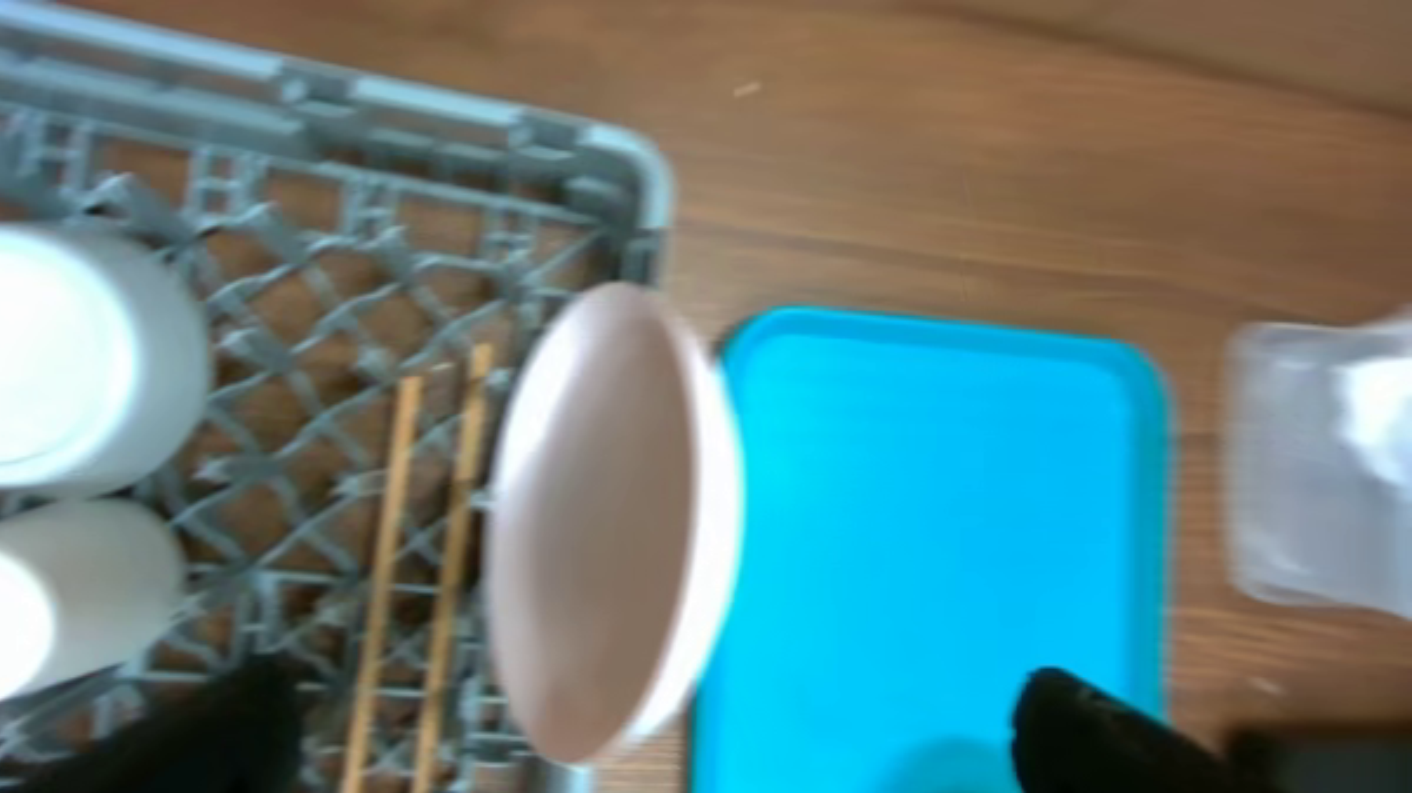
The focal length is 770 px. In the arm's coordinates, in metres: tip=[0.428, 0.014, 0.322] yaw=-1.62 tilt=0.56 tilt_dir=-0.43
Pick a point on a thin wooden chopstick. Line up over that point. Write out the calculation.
Thin wooden chopstick: pixel (401, 448)
Where the gripper would land: (524, 532)
Offset right in the picture ≈ -0.059 m
Offset up in the picture ≈ 0.039 m
Picture right, in the arm's axes = (cos(yaw), sin(yaw)) = (cos(-1.62), sin(-1.62)) = (-0.049, -0.999)
Picture up, in the arm's axes = (-sin(yaw), cos(yaw)) = (0.999, -0.049)
Move = offset right · picture right + offset up · picture up = -0.059 · (-0.049, -0.999) + 0.039 · (0.999, -0.049) = (0.042, 0.057) m
Target = tip + move = (0.428, 0.014) + (0.042, 0.057) = (0.470, 0.071) m
Length of the move = √(0.042² + 0.057²) = 0.071 m
Lined up before moving (within 0.02 m)? 0.071 ≥ 0.02, so no
